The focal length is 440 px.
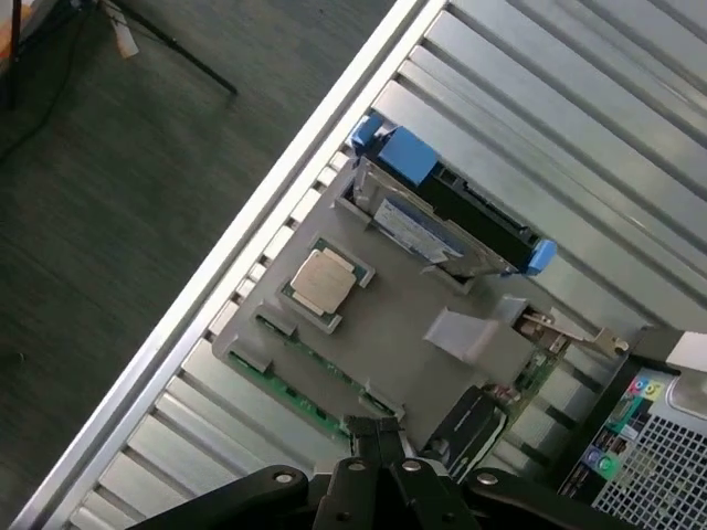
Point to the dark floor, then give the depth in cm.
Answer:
[98, 220], 119.6 cm

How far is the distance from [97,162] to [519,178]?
1208mm

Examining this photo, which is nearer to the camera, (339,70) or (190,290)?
(190,290)

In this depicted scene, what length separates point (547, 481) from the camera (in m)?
0.364

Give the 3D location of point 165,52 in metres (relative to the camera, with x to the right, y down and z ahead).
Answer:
(-0.534, -0.621, 1.227)

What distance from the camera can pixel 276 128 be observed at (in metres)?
1.226

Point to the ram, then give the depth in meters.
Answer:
[291, 393], 0.349 meters

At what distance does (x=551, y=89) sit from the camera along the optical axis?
38.7 centimetres

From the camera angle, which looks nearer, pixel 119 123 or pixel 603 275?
pixel 603 275

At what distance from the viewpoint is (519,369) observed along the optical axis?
0.767 ft

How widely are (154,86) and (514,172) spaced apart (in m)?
1.177

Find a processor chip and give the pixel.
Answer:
[323,281]

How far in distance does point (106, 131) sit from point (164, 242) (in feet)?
1.164

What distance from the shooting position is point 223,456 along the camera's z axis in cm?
37.0

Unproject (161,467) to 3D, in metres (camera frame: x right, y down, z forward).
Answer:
(-0.162, 0.168, 0.367)

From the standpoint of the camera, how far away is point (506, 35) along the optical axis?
1.272 feet

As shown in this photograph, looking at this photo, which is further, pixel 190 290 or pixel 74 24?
pixel 74 24

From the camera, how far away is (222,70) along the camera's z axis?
48.44 inches

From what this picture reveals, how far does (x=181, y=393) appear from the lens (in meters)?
0.370

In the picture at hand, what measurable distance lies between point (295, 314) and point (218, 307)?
0.068m
